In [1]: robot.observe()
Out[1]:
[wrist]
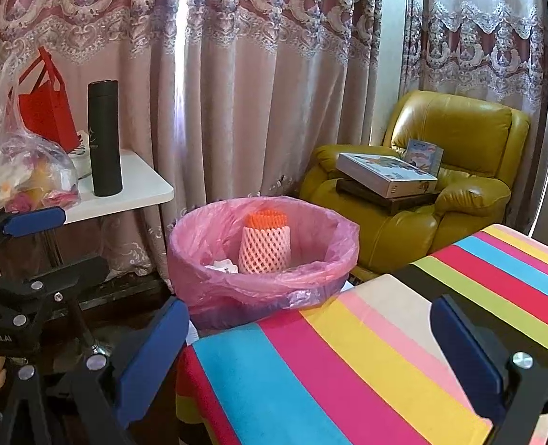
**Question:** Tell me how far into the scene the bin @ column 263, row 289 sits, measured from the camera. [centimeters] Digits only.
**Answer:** 27.4

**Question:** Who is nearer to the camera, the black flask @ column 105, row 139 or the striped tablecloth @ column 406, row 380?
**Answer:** striped tablecloth

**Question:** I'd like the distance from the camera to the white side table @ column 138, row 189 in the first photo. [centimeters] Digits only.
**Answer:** 56.9

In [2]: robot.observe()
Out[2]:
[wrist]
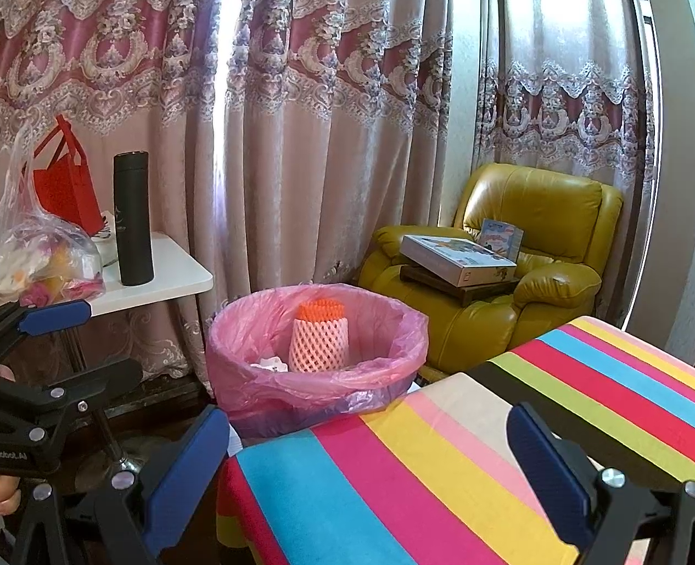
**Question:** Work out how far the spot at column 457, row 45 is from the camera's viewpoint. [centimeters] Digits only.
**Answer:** 147.4

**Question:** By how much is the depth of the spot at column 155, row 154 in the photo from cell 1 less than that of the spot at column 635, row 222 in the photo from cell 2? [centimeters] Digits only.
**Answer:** 17.8

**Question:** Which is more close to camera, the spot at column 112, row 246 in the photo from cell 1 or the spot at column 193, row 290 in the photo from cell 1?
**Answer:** spot at column 193, row 290 in the photo from cell 1

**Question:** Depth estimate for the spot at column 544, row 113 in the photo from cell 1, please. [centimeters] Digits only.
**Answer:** 101.1

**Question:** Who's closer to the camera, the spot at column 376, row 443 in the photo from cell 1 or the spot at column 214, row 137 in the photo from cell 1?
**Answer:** spot at column 376, row 443 in the photo from cell 1

